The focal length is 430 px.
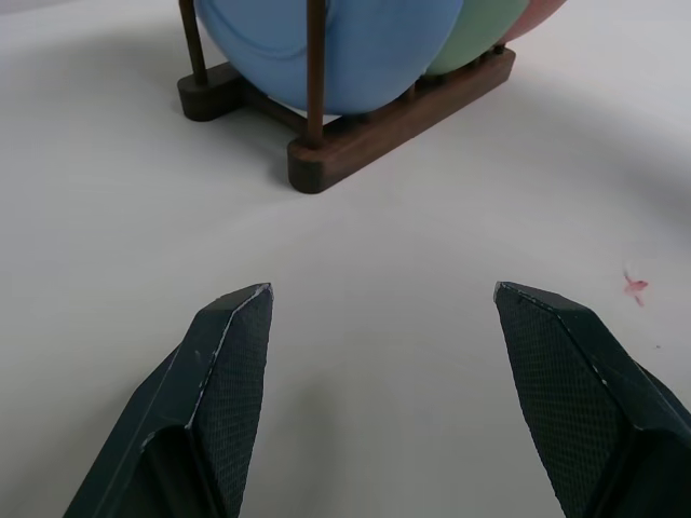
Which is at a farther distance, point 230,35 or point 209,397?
point 230,35

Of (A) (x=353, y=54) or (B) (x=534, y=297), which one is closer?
(B) (x=534, y=297)

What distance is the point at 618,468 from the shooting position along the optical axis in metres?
0.061

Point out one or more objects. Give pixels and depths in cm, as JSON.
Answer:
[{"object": "rack", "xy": [356, 135], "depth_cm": 23.2}]

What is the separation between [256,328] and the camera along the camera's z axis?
9.2cm

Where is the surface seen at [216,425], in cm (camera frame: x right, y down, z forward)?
(-2.0, 2.5, 6.5)

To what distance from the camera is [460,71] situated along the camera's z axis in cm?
29.0

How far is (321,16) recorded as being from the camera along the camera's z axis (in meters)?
0.169

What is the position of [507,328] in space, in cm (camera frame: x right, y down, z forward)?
(3.8, 1.6, 10.0)

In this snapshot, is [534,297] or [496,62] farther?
[496,62]

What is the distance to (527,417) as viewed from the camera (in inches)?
3.42

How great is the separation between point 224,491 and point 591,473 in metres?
0.057

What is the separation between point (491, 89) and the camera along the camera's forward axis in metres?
0.325

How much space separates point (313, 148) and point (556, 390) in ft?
0.569

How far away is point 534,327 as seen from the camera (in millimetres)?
85

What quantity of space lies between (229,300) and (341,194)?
155mm

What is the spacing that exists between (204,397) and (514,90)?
342mm

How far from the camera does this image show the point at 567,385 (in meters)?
0.072
